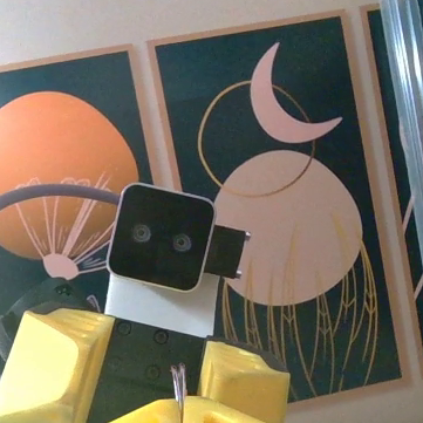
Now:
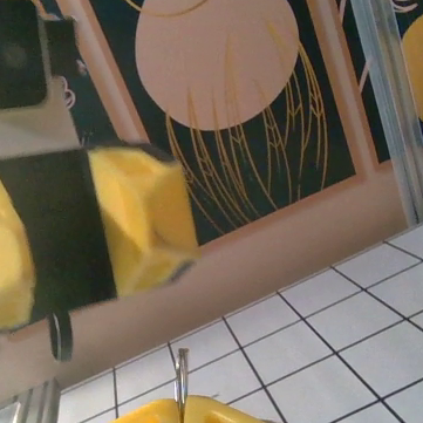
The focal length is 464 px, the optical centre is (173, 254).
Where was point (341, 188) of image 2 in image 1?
[385, 388]
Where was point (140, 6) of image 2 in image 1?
[221, 183]
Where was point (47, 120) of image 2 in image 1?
moved
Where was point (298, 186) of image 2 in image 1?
[341, 377]
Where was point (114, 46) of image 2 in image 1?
hidden
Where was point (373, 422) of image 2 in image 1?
out of view
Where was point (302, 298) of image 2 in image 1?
out of view
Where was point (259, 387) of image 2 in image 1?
out of view
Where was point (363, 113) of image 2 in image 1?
[416, 319]
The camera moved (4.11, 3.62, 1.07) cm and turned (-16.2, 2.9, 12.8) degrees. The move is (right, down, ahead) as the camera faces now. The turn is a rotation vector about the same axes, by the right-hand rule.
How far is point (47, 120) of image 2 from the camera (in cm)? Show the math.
In image 1: it moved, so can't triangulate
Depth ≈ 19.1 cm
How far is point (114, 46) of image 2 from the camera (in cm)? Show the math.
In image 1: hidden, so can't triangulate
Depth ≈ 68.4 cm
